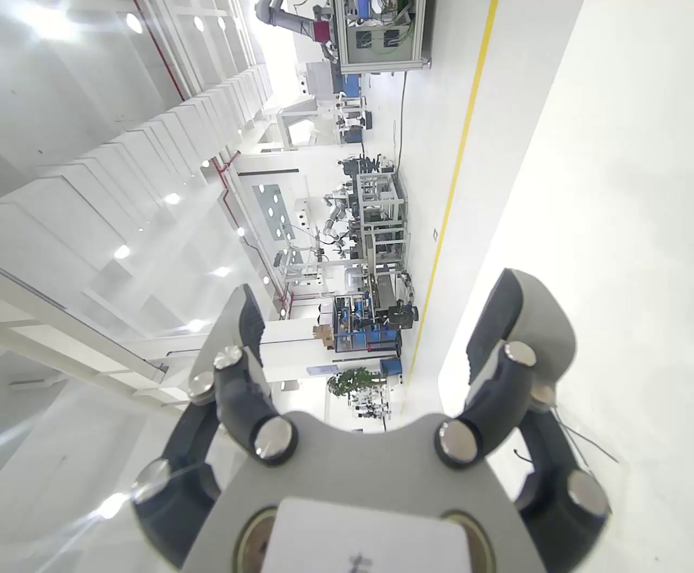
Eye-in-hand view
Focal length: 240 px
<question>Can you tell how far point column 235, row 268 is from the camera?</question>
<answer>622cm</answer>
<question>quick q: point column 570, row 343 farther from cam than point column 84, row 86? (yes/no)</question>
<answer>No</answer>
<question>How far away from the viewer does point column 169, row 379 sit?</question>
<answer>433cm</answer>
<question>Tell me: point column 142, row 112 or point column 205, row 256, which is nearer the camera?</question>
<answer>Point column 142, row 112</answer>
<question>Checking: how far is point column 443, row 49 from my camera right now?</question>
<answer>213cm</answer>
